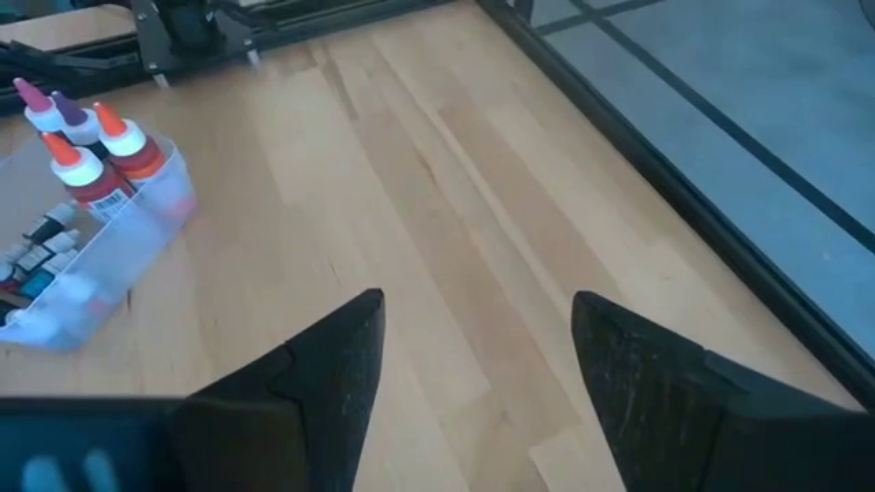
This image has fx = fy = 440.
Going by the picture from the wrist, should the gripper shift up or shift down to point at the orange nozzle at x=114, y=125?
Answer: up
What's the lateral misalignment of the orange nozzle at x=114, y=125 relative to the jaws?
Answer: 25.7 centimeters left
remaining TCP advance to the bottle at x=99, y=189?
Answer: approx. 22.9 centimeters
Need the left-right offset of the bottle at x=99, y=189 wrt the fingertips.
Answer: 26.6 centimeters left
